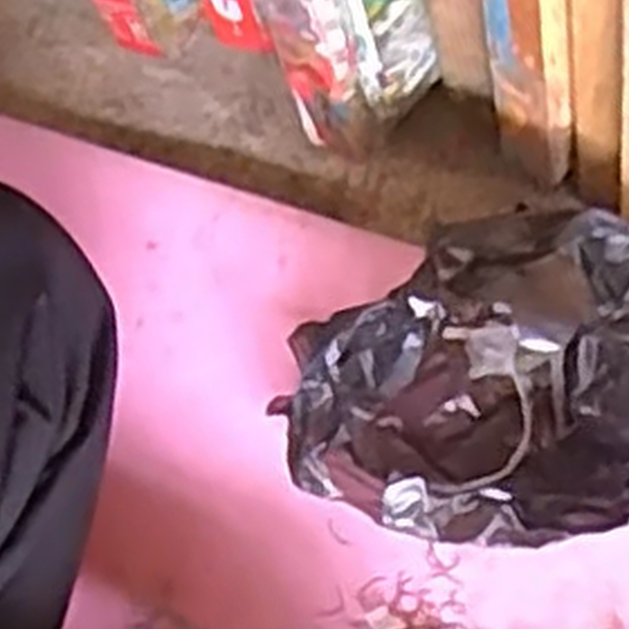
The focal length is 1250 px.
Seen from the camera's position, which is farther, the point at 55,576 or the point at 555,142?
the point at 555,142

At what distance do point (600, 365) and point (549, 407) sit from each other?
67 millimetres

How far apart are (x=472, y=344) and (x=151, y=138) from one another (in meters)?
0.212

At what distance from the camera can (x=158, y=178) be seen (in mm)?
660

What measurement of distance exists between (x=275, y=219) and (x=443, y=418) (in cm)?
13.4

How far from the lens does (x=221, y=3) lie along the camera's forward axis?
0.686 meters

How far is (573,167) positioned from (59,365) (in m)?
0.318

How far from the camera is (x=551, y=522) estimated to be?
585 millimetres

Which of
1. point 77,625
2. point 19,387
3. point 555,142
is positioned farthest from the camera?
point 555,142

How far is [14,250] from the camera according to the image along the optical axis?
48.9cm

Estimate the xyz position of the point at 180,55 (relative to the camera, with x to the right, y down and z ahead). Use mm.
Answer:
(-76, -147, 700)

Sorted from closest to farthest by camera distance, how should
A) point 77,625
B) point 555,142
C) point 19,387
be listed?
point 19,387 → point 77,625 → point 555,142

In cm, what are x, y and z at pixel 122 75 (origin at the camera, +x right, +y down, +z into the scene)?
(-11.0, -13.7, 70.4)

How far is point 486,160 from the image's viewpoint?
2.265 feet

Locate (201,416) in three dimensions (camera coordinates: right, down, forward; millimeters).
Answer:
(-57, 51, 629)

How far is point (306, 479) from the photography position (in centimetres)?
58.3

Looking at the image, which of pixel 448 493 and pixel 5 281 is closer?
pixel 5 281

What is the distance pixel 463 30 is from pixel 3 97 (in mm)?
254

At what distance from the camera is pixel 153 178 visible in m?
0.659

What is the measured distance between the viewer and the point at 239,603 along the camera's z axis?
1.973ft

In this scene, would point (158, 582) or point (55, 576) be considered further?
point (158, 582)

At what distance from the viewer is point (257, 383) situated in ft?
2.076

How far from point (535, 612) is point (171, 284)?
0.238m
